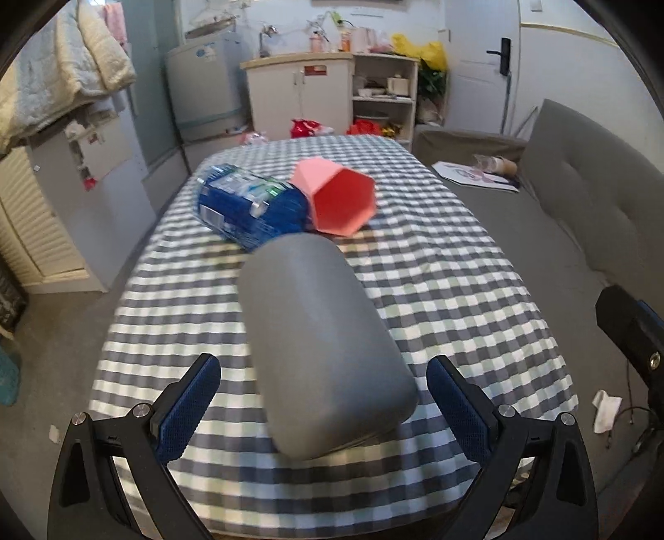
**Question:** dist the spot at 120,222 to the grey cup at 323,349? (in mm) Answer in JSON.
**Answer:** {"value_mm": 1415}

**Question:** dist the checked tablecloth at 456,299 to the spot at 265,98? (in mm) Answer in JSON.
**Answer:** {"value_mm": 1855}

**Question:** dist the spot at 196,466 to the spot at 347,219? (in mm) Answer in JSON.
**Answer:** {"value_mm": 231}

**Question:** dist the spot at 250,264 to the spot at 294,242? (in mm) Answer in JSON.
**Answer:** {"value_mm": 27}

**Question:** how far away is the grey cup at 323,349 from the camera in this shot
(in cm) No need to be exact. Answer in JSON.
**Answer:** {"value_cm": 9}

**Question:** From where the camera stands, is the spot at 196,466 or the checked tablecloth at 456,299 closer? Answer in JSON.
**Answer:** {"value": "spot at 196,466"}

